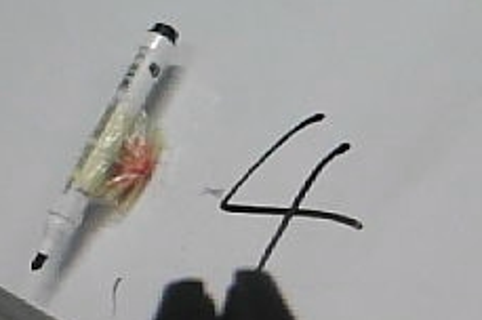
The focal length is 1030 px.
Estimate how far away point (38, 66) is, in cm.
56.7
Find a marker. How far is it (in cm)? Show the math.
Location: (85, 182)
Edges: (38, 269), (169, 29)
Size in pixels = √((169 − 38)² + (269 − 29)²) = 273 px
Real size ≈ 12.7 cm
Distance from the camera = focal length × real size / size in pixels = 1030 × 12.7 / 273 = 47.9 cm
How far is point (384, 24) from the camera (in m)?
0.45
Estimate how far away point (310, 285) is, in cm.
39.5
